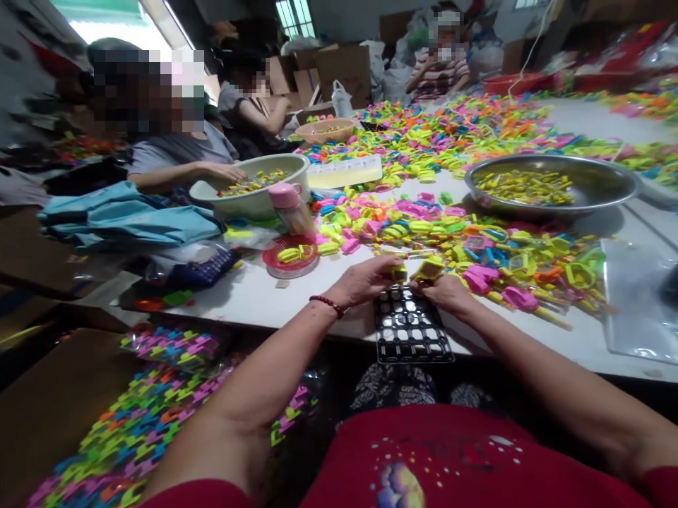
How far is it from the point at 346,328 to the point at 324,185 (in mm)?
661

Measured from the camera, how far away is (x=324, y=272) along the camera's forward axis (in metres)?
0.55

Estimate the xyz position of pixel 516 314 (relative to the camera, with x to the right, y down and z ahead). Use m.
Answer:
(0.324, 0.148, 0.380)

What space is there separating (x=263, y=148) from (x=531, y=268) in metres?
1.57

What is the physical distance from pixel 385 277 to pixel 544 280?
0.30 metres

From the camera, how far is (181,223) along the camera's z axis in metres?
0.45

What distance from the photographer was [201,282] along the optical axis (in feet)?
1.81

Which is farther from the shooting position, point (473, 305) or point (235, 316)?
point (235, 316)

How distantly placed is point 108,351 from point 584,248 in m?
1.22

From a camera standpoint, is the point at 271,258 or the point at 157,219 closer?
the point at 157,219

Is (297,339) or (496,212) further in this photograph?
(496,212)

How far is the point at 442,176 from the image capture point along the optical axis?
31.96 inches

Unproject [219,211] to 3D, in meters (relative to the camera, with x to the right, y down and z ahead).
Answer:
(-0.349, -0.168, 0.682)

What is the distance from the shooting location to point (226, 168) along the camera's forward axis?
706 millimetres

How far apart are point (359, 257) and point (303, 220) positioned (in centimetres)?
19.5

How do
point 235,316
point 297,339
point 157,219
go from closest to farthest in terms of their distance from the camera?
point 297,339 < point 157,219 < point 235,316

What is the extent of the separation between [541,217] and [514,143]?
0.67 m

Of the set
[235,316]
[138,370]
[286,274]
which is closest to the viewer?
[235,316]

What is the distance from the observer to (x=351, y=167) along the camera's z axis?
864 millimetres

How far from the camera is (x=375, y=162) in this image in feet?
2.71

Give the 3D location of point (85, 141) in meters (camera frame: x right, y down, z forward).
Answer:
(-2.358, -1.395, 2.261)

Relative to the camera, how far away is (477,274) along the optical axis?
0.42 meters

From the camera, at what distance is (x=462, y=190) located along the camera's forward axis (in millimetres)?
742
